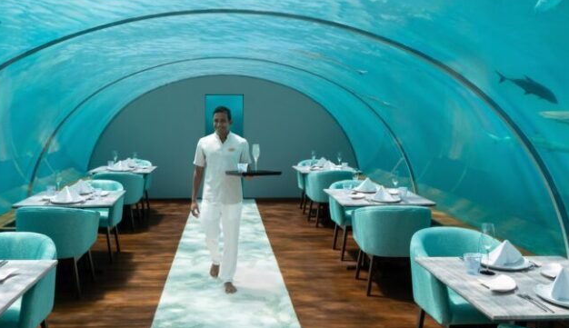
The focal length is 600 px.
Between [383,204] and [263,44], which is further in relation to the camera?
[263,44]

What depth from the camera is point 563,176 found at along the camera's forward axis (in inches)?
218

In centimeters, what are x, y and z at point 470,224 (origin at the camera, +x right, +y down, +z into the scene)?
(239, 78, 809)

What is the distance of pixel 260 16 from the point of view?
640cm

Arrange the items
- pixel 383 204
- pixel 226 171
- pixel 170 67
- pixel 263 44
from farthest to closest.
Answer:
pixel 170 67 → pixel 263 44 → pixel 383 204 → pixel 226 171

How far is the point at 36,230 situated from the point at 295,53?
15.4 feet

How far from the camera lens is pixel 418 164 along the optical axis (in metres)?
9.75

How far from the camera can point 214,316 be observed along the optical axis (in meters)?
5.19

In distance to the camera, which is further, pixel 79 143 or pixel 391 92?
pixel 79 143

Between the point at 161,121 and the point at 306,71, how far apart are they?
3.86 m

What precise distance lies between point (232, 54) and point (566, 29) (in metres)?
6.02

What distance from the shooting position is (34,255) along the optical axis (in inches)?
163

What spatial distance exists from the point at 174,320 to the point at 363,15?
320cm

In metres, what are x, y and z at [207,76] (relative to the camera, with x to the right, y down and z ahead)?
(-1.65, -1.87, 12.69)

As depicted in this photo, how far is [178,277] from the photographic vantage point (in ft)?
21.2

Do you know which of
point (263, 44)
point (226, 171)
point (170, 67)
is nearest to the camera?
point (226, 171)

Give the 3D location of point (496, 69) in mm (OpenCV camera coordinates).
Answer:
(1814, -819, 5313)

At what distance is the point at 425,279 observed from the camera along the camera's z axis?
13.9 feet

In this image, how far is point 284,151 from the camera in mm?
13076

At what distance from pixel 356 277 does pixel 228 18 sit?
316 centimetres

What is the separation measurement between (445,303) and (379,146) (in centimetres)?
768

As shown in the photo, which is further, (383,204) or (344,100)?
(344,100)

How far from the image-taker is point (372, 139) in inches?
465
